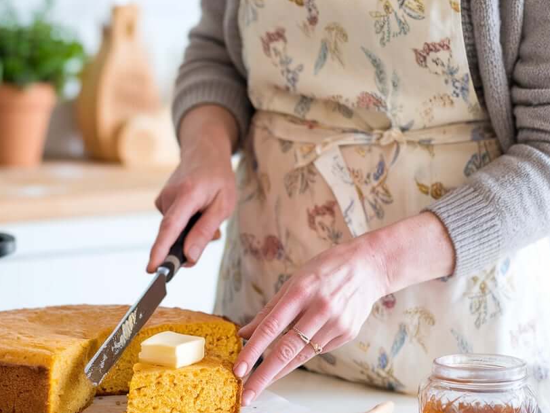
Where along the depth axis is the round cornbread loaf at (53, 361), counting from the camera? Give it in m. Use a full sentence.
Relative to the camera, the round cornbread loaf at (53, 361) sits at a depth of 1.222 metres.
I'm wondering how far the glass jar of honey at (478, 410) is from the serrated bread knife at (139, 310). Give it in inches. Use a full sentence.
The real-world distance between the serrated bread knife at (139, 310) and the glass jar of honey at (478, 410) is approximately 10.8 inches.
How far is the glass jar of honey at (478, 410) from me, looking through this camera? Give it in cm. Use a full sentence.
From where the picture was taken, the glass jar of honey at (478, 410) is about 115.1 centimetres away.
